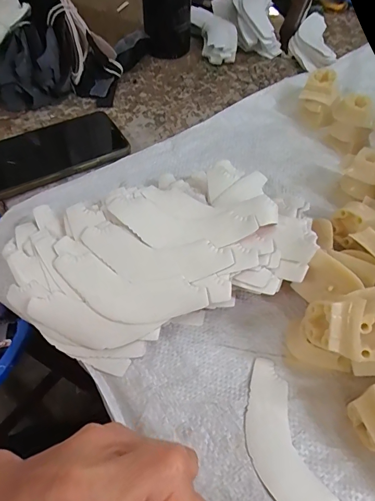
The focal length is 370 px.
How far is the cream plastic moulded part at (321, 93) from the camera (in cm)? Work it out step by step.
Endpoints: (319, 68), (319, 113)
Actual size ≈ 5.2 cm
Apparent size = 113 - 68 = 45 px
Distance = focal length · actual size / apparent size = 370 · 5.2 / 45 = 42.8 cm
